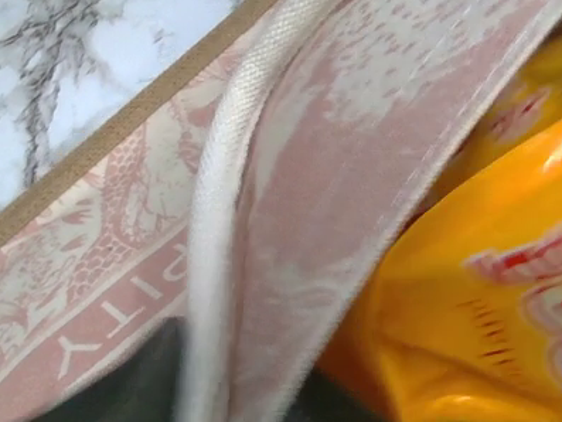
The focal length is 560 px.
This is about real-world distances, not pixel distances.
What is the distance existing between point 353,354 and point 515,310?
0.033m

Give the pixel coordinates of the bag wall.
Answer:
[74,300]

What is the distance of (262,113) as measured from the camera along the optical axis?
0.144 metres

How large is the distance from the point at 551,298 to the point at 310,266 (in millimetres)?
42

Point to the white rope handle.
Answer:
(215, 201)

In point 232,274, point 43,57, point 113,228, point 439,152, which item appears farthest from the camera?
point 43,57

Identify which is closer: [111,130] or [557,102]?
[557,102]

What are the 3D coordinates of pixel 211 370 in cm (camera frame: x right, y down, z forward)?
(-1.4, 3.3, 11.1)

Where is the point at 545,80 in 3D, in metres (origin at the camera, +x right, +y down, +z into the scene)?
(0.048, -0.023, 0.105)

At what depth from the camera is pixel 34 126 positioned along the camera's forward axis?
37.8cm

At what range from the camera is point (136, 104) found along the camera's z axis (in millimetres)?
397

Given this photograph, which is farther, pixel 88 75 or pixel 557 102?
pixel 88 75

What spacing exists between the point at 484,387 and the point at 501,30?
67 millimetres

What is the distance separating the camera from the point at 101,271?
0.343 m

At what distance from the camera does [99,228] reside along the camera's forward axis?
356 millimetres

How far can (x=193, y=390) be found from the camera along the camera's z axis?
4.36 inches

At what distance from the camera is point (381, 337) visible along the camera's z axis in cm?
11.0

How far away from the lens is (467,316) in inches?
3.99

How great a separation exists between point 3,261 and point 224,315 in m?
0.271
